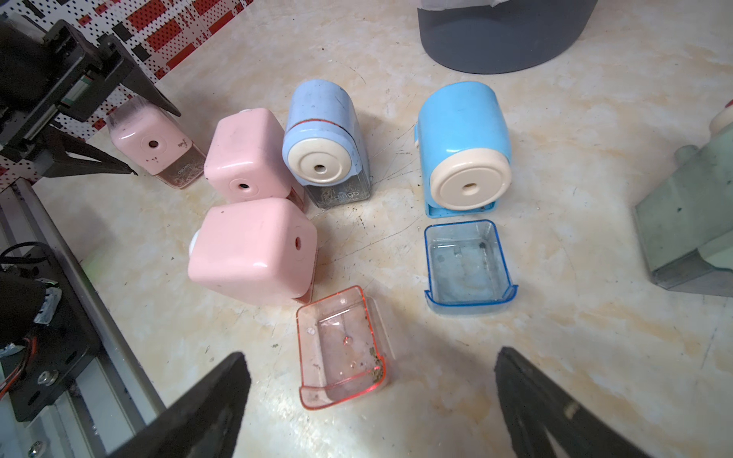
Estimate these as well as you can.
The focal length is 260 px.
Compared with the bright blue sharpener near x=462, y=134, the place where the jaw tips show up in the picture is lower.
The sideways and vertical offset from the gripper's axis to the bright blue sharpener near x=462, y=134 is 0.06 m right and 0.06 m up.
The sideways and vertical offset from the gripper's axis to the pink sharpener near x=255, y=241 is 0.07 m left and 0.01 m up.
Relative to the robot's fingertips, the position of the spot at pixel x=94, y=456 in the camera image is lower.
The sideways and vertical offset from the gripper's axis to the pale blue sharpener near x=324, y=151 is 0.03 m left and 0.05 m up.
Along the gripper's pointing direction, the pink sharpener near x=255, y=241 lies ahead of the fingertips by 0.07 m.
